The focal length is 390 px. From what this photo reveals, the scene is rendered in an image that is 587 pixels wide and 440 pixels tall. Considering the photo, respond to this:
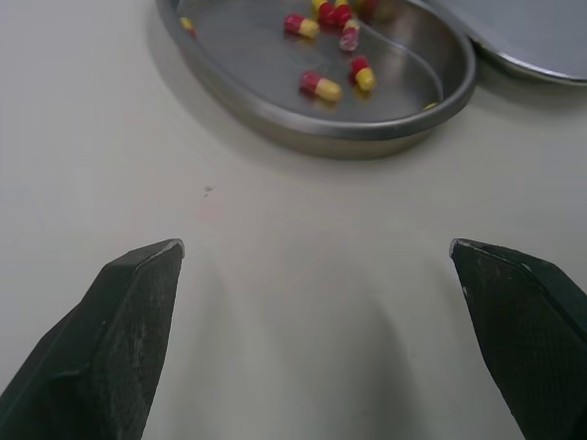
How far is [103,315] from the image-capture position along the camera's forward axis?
6.3cm

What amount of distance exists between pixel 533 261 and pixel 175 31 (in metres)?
0.141

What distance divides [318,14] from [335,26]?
1.2 centimetres

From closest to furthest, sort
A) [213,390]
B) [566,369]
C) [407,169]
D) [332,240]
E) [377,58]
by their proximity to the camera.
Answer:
[566,369]
[213,390]
[332,240]
[407,169]
[377,58]

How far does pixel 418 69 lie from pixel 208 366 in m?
0.159

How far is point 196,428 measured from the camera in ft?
0.313

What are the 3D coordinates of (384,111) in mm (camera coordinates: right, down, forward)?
(39, -47, 169)

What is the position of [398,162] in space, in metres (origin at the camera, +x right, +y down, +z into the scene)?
(0.042, -0.023, 0.157)

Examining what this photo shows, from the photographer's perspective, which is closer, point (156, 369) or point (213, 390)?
point (156, 369)

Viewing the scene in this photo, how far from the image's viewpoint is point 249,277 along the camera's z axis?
122mm

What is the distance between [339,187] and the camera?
0.148 meters

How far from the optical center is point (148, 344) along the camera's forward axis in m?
0.076

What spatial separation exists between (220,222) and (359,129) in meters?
0.055

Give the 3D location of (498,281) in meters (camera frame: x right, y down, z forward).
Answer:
(0.043, 0.013, 0.083)

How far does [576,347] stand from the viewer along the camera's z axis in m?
0.062

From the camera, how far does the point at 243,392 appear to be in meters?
0.104

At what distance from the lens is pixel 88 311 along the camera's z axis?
0.064m

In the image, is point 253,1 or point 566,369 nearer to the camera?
point 566,369

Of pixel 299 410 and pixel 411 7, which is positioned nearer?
pixel 299 410

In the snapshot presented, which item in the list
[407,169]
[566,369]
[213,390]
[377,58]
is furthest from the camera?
[377,58]

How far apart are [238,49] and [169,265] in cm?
12.9

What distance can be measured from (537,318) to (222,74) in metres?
0.116

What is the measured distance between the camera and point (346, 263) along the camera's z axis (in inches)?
5.05
